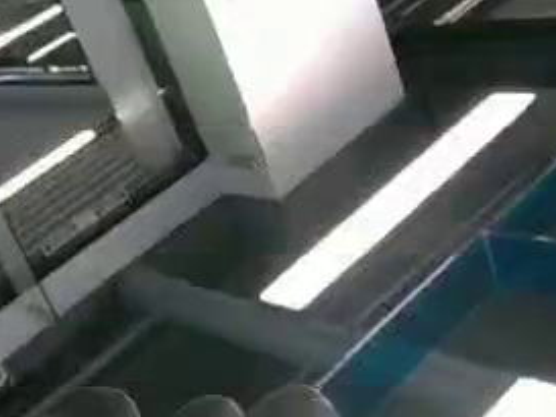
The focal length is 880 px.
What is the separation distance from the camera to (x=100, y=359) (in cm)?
359.7

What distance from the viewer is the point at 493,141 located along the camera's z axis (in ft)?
11.852

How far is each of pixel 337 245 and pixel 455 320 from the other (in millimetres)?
601

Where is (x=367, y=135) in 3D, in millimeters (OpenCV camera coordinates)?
(400, -346, 4320)

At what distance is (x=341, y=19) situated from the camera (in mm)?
4110

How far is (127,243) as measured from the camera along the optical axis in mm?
3911

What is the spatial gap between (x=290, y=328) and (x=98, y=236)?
42.21 inches

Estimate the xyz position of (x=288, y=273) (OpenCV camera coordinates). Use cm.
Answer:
(2.3, 23.1, 321.0)

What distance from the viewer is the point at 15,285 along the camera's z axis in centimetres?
363.6

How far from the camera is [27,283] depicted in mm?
3641

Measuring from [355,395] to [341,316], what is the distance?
0.671 meters

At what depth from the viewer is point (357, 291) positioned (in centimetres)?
326.5

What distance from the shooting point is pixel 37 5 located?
4326 mm

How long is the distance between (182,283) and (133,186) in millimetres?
754

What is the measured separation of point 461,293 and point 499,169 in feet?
3.330

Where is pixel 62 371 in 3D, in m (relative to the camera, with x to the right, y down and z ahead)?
(-0.898, 0.681, 3.595)

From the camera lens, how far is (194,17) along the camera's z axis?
368.1 cm

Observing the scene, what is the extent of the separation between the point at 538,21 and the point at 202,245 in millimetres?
1925
